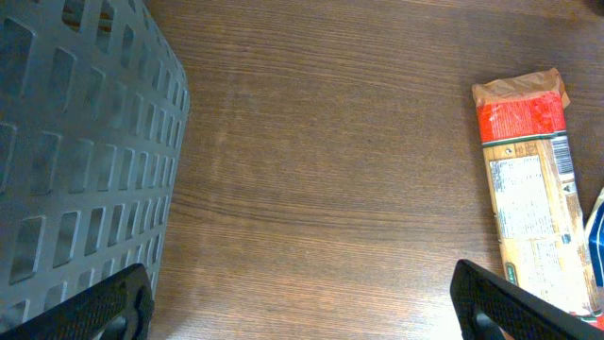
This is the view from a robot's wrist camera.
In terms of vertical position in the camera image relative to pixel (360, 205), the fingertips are further down.
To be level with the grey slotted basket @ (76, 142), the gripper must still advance 86 mm.
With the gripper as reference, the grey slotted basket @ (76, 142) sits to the left.
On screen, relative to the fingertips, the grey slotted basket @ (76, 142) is higher.
